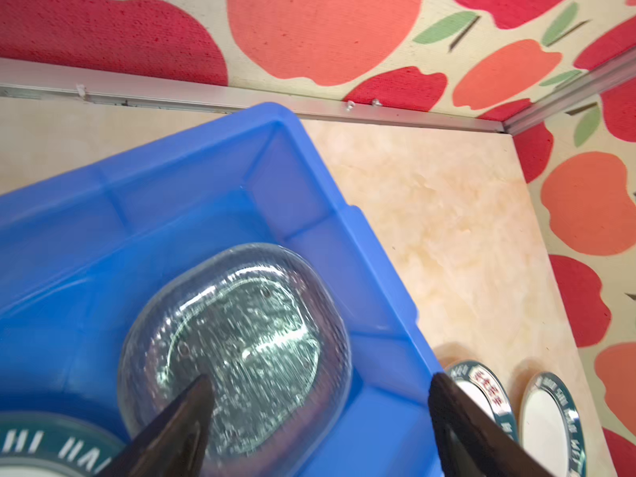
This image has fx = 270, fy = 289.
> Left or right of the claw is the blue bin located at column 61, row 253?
Easy: left.
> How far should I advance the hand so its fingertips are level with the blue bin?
It's 59mm.
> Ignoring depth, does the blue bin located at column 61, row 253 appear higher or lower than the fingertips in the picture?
The blue bin located at column 61, row 253 is higher in the picture.
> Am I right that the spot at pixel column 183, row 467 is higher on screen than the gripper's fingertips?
No.
